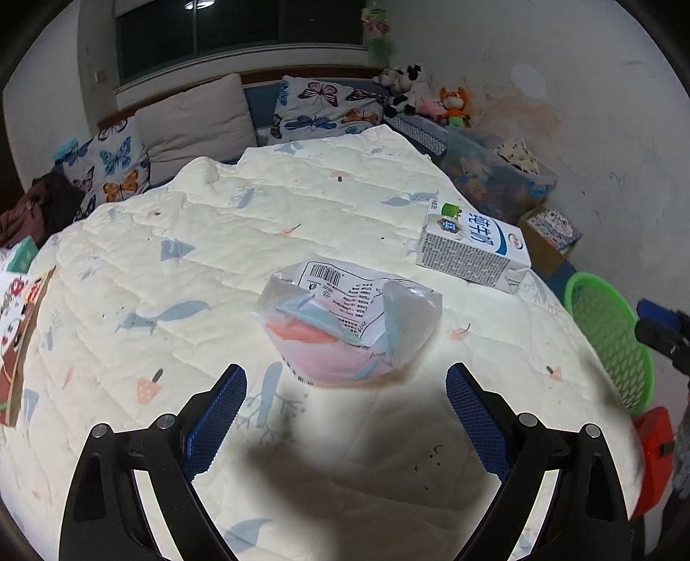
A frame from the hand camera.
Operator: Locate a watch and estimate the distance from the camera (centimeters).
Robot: watch not found
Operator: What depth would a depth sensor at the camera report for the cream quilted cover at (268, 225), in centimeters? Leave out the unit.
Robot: 27.5
